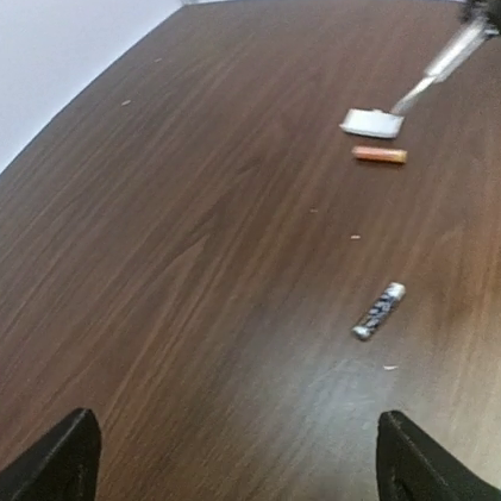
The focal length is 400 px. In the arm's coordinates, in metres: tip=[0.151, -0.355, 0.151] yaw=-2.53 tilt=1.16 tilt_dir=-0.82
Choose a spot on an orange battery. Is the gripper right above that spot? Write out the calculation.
Orange battery: pixel (363, 152)
Going straight down, the gripper lands at: (314, 477)
Error right in the picture ≈ 0.072 m
Error up in the picture ≈ 0.238 m
Picture right, in the arm's axes = (cos(yaw), sin(yaw)) = (cos(-2.53), sin(-2.53)) = (-0.819, -0.574)
Picture up, in the arm's axes = (-sin(yaw), cos(yaw)) = (0.574, -0.819)
Move = error right × picture right + error up × picture up = 0.072 × (-0.819, -0.574) + 0.238 × (0.574, -0.819) = (0.078, -0.236) m
New position = tip + move = (0.151, -0.355) + (0.078, -0.236) = (0.229, -0.591) m
Distance to move = √(0.078² + (-0.236)²) = 0.249 m
Lined up (within 0.02 m)? 0.249 ≥ 0.02, so no
